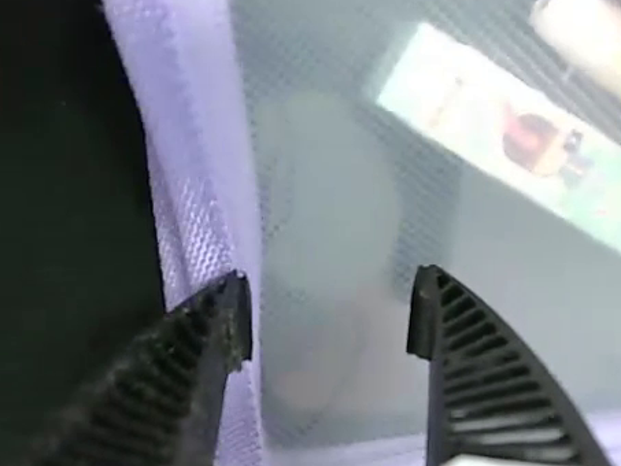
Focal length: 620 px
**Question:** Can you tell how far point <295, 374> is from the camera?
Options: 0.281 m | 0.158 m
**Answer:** 0.158 m

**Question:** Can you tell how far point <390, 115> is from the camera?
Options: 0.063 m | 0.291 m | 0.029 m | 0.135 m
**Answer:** 0.135 m

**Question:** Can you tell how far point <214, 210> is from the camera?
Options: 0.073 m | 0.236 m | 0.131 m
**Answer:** 0.131 m

